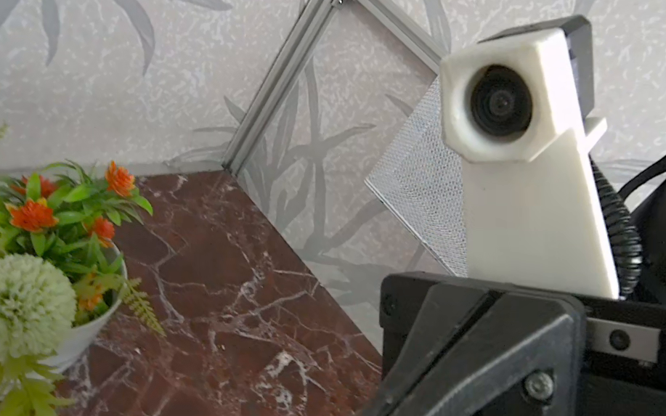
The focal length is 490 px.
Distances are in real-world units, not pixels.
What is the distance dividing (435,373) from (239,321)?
548 millimetres

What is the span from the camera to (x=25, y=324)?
30.7 centimetres

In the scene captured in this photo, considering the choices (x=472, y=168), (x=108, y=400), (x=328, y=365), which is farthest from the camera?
(x=328, y=365)

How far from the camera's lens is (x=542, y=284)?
162 mm

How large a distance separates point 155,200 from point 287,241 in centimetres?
27.1

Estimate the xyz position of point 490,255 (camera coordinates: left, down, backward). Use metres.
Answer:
(-0.056, 0.017, -0.170)

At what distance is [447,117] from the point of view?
155 millimetres

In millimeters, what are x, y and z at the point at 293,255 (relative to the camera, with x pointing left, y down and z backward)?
(63, 78, -820)

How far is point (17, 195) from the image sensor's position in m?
0.382

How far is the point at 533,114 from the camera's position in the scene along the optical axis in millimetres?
139

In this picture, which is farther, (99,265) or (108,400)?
(108,400)

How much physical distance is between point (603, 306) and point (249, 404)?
0.479 metres

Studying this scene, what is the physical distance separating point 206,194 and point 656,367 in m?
0.729

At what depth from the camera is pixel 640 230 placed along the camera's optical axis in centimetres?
20.3

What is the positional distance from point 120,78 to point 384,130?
38.6cm

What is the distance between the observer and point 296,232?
0.901 m

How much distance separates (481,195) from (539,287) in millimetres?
36

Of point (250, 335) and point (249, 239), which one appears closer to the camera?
point (250, 335)

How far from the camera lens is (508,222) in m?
0.161

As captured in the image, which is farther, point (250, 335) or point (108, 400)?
point (250, 335)

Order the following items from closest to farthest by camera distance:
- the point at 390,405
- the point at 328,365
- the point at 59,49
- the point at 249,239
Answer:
1. the point at 390,405
2. the point at 59,49
3. the point at 328,365
4. the point at 249,239

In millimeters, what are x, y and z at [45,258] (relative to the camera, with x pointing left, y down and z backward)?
(208, 37, -364)

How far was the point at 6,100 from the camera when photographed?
571 mm
